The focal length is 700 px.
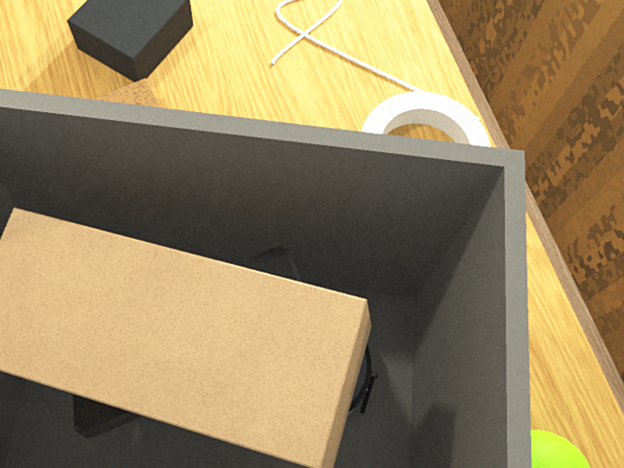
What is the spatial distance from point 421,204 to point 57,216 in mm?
242

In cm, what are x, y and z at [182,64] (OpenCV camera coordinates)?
(-11.4, -15.0, 61.7)

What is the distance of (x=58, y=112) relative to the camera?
0.340 metres

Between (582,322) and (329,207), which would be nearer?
(329,207)

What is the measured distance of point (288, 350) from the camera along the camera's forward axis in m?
0.310

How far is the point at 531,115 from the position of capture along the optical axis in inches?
47.89

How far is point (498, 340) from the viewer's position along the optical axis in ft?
1.053

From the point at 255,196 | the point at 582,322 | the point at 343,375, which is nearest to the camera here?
the point at 343,375

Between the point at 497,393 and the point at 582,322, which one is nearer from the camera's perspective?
the point at 497,393

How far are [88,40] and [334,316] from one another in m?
0.395

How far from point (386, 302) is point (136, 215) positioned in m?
0.205

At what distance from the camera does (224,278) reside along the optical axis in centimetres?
32.4

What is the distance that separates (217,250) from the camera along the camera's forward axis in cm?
49.1

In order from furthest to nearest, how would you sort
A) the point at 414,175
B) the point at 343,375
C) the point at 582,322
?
the point at 582,322, the point at 414,175, the point at 343,375

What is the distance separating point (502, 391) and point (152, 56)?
42.5cm

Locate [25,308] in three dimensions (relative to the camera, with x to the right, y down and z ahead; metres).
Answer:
(-0.136, 0.035, 0.331)

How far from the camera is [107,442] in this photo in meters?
0.489

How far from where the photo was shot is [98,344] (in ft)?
1.054

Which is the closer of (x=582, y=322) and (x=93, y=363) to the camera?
(x=93, y=363)

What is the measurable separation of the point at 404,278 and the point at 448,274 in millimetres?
71

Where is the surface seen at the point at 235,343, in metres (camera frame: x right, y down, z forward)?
(-0.035, 0.049, 0.314)

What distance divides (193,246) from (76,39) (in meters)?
0.240

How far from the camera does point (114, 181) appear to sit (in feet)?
1.328
